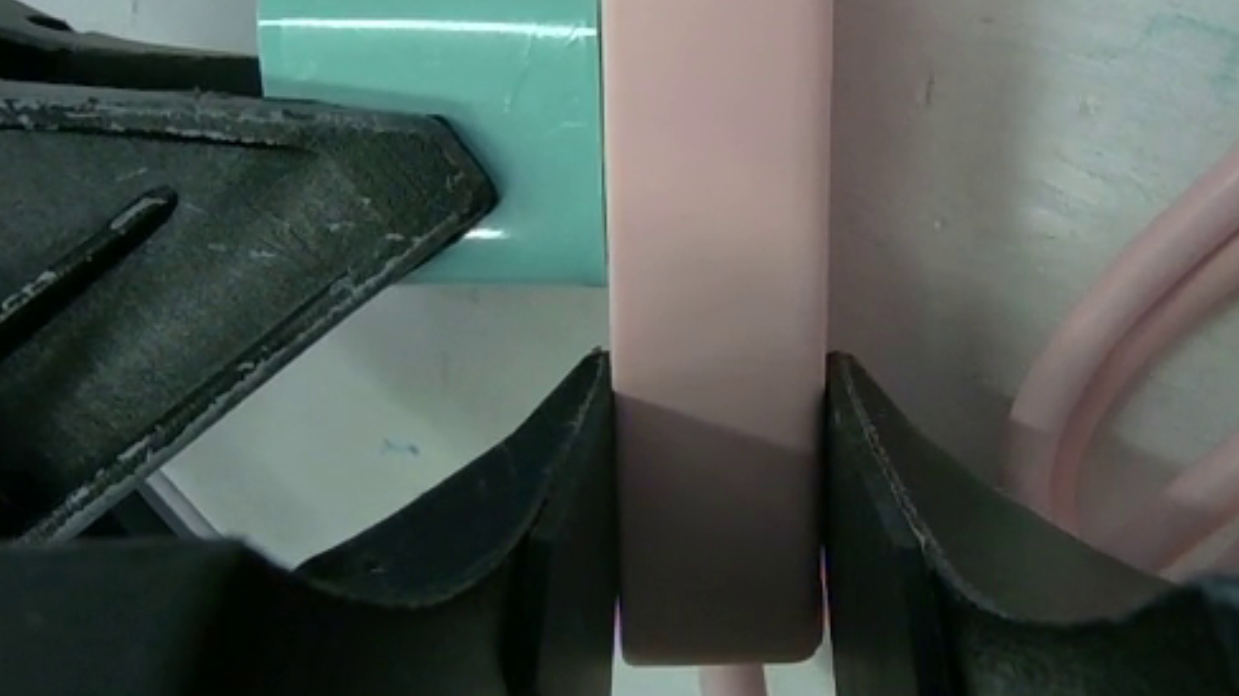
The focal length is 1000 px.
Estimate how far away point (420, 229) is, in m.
0.119
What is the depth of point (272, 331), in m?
0.120
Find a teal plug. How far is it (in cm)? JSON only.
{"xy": [539, 123], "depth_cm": 12.2}
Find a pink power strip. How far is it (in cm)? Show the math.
Location: (719, 92)
Edge pixels: (605, 149), (828, 149)
Size in the image = 828 - 605 = 223 px
Real size ≈ 2.7 cm
Depth = focal length × real size / size in the image = 1000 × 2.7 / 223 = 12.1 cm
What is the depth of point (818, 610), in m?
0.133
